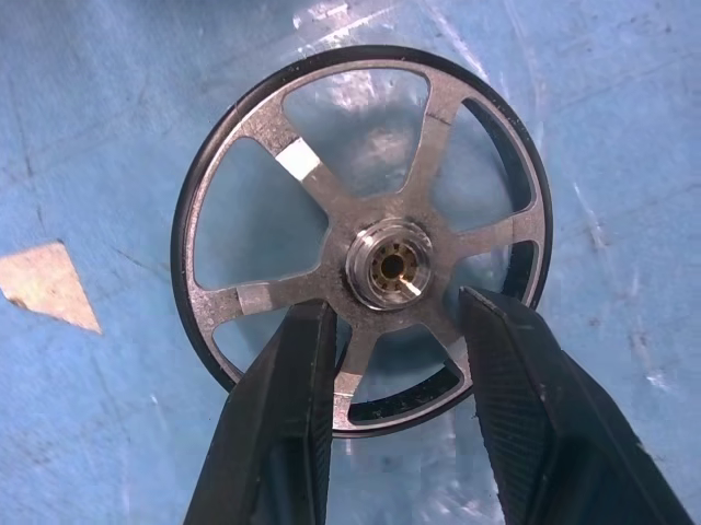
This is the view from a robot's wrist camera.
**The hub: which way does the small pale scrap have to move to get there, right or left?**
right

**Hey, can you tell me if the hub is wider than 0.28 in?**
yes

